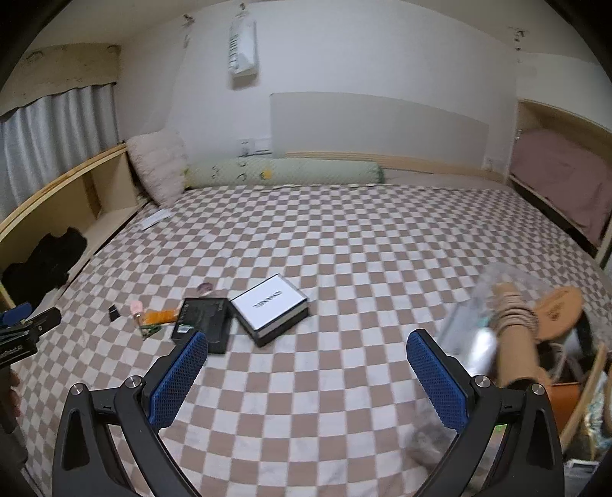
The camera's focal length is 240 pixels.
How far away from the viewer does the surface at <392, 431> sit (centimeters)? 26 centimeters.
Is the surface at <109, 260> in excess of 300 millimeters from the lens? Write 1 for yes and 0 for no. 1
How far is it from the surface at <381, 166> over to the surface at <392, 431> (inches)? 43 inches.
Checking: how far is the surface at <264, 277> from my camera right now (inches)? 21 inches.
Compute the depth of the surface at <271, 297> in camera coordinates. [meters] 0.42 meters.
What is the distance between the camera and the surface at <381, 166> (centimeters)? 105 centimeters.
